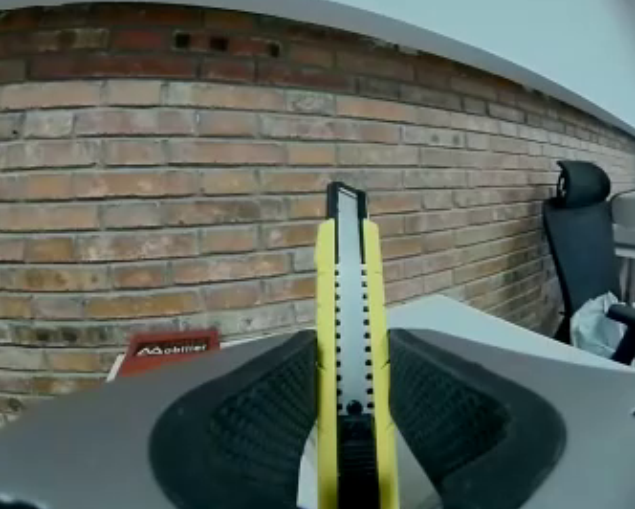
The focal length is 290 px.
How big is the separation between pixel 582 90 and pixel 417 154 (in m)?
0.860

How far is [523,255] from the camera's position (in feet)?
3.023

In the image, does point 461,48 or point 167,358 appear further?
point 461,48

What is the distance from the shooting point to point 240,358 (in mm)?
93

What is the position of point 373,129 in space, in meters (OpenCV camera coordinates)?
(0.131, -0.293, 0.625)

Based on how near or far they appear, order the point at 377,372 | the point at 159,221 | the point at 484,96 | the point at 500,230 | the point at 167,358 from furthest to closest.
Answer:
1. the point at 500,230
2. the point at 484,96
3. the point at 159,221
4. the point at 167,358
5. the point at 377,372

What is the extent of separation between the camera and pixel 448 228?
0.759m

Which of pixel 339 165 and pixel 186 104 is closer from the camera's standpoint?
pixel 186 104

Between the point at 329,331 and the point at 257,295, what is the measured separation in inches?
20.13

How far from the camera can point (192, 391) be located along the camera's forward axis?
7.4cm

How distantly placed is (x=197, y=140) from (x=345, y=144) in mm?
312

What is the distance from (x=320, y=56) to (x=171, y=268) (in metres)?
0.547

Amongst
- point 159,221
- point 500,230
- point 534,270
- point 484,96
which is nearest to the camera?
point 159,221

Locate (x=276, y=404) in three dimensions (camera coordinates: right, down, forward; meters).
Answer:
(-0.014, 0.049, 0.092)

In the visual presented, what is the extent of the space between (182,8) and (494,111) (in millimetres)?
922

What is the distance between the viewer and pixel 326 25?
19.24 inches

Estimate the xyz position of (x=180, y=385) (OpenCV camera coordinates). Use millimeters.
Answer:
(-37, 37, 76)

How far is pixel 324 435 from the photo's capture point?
113mm

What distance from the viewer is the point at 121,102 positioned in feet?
1.446

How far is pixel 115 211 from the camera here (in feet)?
1.583

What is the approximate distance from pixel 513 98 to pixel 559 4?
501mm

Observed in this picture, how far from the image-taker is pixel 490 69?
2.139 ft

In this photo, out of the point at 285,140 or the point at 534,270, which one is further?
the point at 534,270
